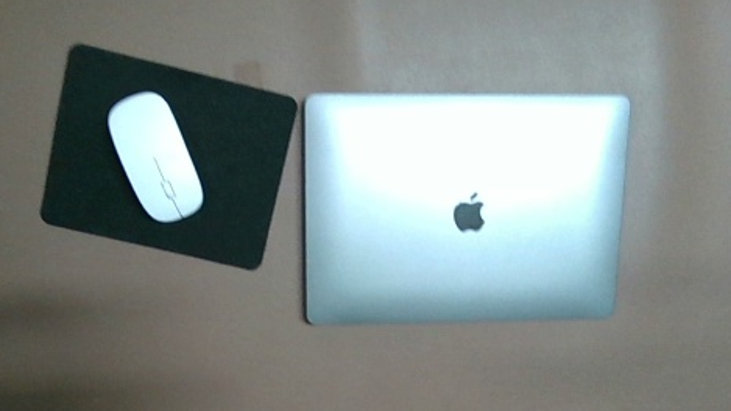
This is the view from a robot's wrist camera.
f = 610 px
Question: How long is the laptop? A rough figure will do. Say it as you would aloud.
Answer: Thirty centimetres.

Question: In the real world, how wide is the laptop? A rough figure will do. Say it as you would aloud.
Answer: Twenty-one centimetres.

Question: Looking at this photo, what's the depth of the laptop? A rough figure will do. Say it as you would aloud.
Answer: Fifty-six centimetres.

